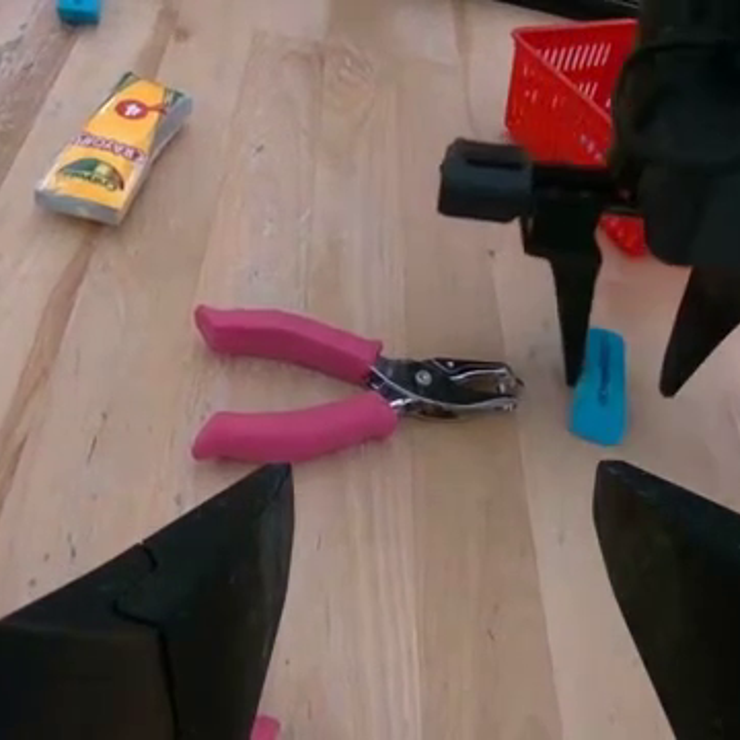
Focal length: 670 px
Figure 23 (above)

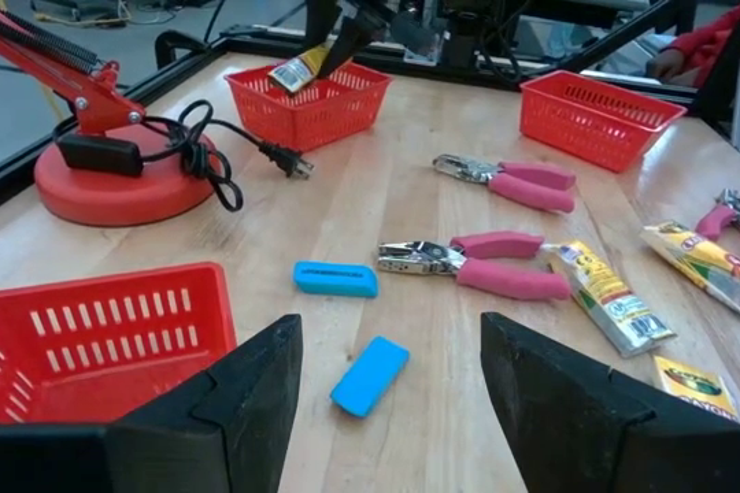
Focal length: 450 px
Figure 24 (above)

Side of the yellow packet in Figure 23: left.
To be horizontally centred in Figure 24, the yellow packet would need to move left.
